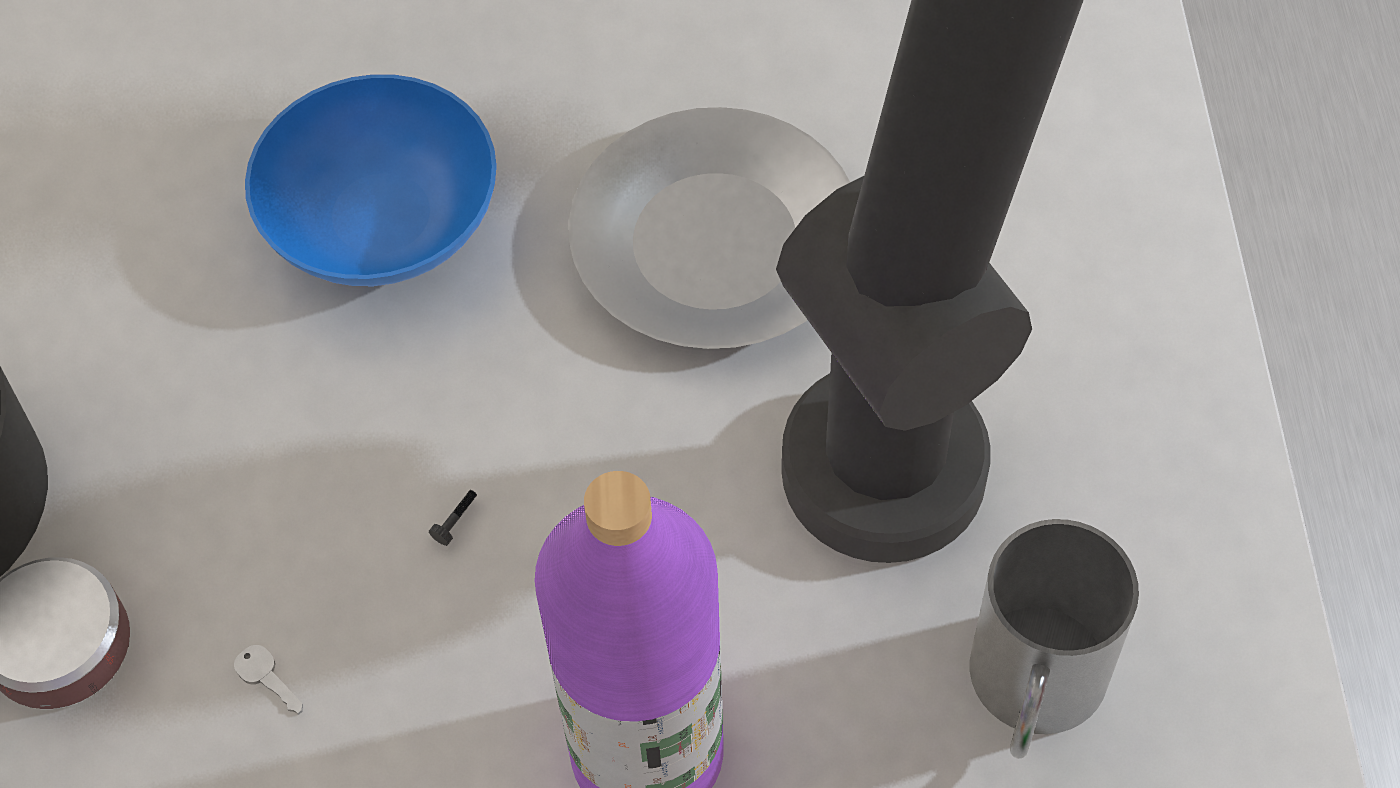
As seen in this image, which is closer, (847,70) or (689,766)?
(689,766)

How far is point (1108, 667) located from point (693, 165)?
45.6cm

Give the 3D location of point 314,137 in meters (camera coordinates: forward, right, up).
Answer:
(1.433, -0.256, 0.170)

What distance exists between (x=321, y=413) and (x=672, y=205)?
26.7 centimetres

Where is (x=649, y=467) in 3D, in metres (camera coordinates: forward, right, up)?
(1.329, -0.031, -0.045)

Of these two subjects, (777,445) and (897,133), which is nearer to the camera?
(897,133)

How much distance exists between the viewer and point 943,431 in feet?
4.044

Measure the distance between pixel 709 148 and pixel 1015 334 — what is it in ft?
1.204

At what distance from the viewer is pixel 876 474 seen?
49.22 inches

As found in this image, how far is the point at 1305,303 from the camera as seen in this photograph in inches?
85.09

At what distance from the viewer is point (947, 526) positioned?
49.98 inches

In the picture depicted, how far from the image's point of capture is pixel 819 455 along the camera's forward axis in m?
1.291

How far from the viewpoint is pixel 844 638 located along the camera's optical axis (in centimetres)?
126.9

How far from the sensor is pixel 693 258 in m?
1.401

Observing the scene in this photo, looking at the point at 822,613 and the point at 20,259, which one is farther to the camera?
the point at 20,259

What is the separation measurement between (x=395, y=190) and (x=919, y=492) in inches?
16.34

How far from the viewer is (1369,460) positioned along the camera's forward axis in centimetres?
207.1
